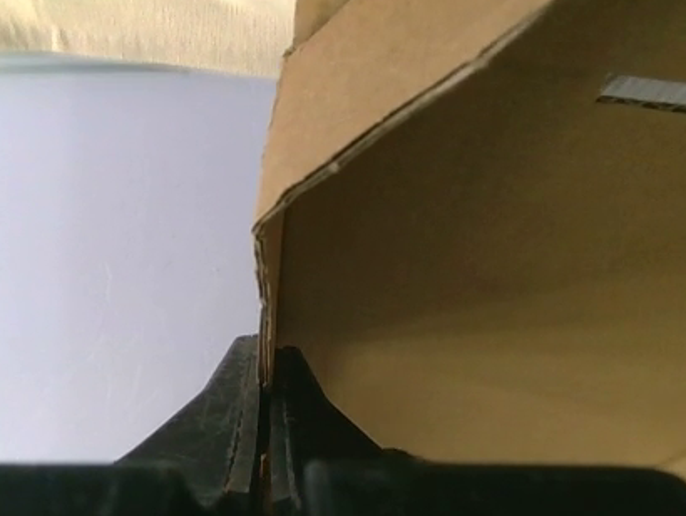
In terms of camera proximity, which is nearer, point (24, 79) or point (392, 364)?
point (392, 364)

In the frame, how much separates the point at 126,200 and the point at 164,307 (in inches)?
5.88

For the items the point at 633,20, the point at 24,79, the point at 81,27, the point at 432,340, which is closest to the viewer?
the point at 633,20

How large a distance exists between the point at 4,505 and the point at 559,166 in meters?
0.151

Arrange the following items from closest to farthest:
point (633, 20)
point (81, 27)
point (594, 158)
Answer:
point (633, 20) < point (594, 158) < point (81, 27)

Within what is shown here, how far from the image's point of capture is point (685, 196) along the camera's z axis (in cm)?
17.1

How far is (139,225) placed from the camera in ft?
2.660

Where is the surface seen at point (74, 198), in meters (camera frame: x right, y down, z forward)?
(-0.342, -0.076, 0.807)

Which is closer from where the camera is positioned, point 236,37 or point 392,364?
point 392,364

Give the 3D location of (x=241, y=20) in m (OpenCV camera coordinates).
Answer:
(-0.039, -0.090, 0.251)

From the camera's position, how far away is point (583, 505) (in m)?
0.035

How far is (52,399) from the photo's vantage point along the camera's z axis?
73.5 cm

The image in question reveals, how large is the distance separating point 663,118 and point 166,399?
692 mm

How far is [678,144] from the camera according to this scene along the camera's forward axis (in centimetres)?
16.2

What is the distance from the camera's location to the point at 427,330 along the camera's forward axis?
0.611 ft

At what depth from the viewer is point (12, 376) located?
0.734m

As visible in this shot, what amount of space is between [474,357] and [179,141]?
2.384 ft

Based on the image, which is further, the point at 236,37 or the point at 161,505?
the point at 236,37

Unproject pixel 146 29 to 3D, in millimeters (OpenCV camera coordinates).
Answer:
(-78, -90, 254)

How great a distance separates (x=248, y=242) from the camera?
82.4 centimetres

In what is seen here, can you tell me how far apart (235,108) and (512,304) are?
0.749 m

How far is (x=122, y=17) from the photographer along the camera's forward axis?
0.818 feet

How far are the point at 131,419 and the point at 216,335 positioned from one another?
14.1cm
